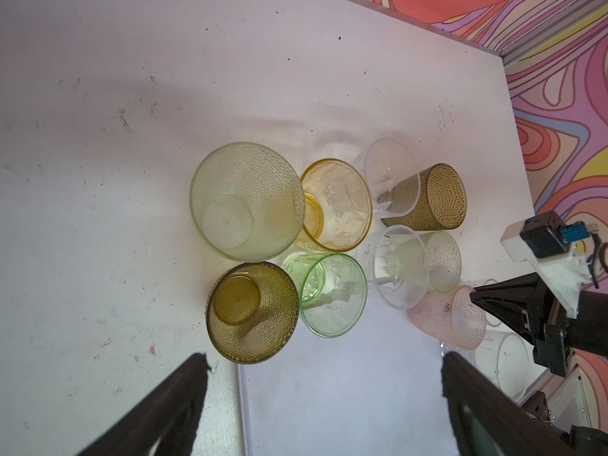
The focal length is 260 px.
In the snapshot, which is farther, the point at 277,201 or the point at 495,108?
the point at 495,108

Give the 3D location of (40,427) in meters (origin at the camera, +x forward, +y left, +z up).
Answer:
(0.208, 0.195, -0.139)

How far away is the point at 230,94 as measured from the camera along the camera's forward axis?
0.296 metres

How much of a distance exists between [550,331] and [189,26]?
1.590 ft

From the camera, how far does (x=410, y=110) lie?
1.406 feet

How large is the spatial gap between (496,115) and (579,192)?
27.6 centimetres

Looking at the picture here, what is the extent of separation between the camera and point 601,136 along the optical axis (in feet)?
1.713

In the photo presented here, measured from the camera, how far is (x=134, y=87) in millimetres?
257

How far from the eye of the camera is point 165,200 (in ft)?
0.845

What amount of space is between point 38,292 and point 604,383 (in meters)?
1.073

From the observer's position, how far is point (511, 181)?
1.838ft

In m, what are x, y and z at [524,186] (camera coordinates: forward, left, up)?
(0.588, -0.546, 0.098)

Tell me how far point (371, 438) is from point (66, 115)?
45.8cm

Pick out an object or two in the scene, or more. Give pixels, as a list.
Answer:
- pale frosted green glass [246, 201]

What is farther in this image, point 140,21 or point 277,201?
point 140,21

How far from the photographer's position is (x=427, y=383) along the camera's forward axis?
0.378 meters

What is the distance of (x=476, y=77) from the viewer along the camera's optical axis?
54.5 centimetres

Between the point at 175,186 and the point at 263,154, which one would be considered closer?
the point at 263,154
